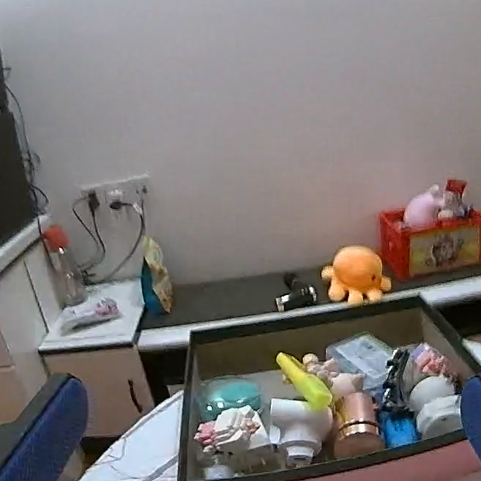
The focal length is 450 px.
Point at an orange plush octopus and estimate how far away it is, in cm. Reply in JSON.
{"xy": [356, 277], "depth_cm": 125.7}
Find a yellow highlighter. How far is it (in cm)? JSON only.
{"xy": [311, 386], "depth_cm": 38.0}
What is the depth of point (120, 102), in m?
1.318
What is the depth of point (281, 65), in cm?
133.0
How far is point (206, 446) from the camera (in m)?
0.360
